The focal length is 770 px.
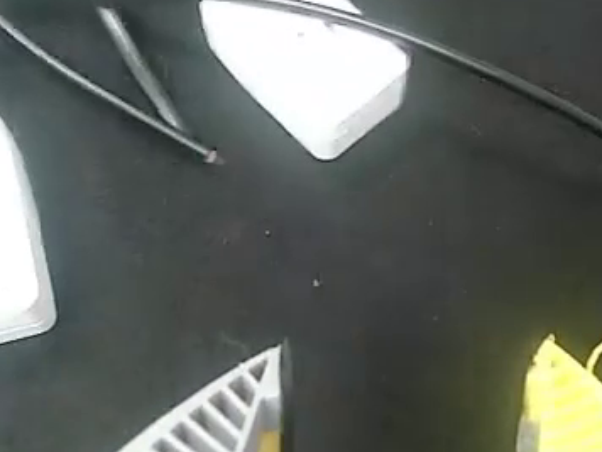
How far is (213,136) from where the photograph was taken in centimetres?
19.8

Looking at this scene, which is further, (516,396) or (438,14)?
(438,14)

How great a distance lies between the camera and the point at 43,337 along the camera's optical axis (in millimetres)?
179

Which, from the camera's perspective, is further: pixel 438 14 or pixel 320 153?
pixel 438 14

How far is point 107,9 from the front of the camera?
202mm

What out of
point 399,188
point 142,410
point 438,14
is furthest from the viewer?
point 438,14

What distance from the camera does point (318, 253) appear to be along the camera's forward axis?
7.44 inches

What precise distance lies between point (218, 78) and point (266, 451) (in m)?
0.12

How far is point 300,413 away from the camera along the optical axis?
175 mm

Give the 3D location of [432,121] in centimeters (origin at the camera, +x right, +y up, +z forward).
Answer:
(3.5, 2.8, 20.4)

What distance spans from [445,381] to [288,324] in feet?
0.13

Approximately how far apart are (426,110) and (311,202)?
0.135 feet

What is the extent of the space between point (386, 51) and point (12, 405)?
4.60 inches

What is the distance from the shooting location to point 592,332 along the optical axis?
18.5cm

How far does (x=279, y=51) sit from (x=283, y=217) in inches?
1.56

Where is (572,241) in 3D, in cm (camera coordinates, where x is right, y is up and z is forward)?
(7.0, -0.4, 19.4)

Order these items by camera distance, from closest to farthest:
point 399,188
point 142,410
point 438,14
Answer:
point 142,410 < point 399,188 < point 438,14

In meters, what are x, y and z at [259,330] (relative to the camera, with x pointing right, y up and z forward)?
(-0.010, -0.025, 0.182)

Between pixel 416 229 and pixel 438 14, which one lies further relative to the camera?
pixel 438 14

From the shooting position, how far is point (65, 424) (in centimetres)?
17.3

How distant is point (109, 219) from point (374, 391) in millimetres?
76

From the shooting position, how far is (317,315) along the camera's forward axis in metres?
0.18

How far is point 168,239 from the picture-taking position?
18.8 centimetres
